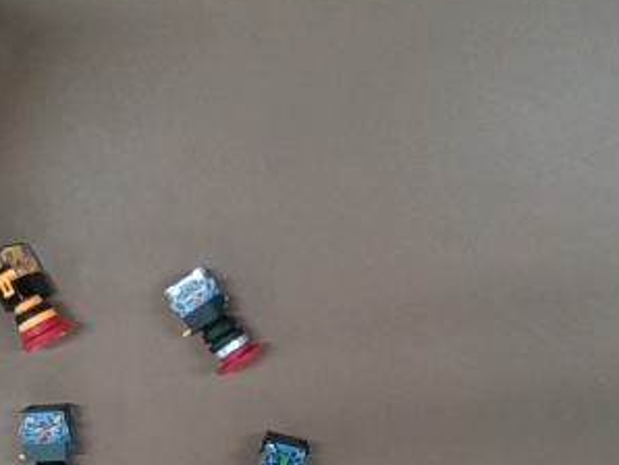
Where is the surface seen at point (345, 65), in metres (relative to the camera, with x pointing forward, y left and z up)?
(0.615, -0.025, 0.120)

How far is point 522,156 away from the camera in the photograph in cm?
62.7

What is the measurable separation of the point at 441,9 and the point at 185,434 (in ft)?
1.21

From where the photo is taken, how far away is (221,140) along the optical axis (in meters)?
0.61

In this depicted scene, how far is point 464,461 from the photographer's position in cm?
62.6

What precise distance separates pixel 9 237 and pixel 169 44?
0.19 metres

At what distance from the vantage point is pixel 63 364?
1.965 feet

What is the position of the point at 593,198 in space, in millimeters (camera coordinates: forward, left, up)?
(631, -210, 23)

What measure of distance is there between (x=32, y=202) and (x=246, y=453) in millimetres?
252

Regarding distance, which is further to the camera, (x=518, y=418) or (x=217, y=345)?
(x=518, y=418)

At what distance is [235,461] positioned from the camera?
611mm

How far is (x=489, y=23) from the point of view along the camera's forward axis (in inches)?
24.54

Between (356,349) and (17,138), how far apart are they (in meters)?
0.30

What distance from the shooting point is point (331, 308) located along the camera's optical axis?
0.62 meters

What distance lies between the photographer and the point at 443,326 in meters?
0.62

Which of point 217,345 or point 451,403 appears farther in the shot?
point 451,403

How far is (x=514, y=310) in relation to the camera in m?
0.63

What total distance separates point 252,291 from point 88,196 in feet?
0.47

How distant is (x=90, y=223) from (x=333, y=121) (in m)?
0.20

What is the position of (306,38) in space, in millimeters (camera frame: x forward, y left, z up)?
(612, 4, 139)
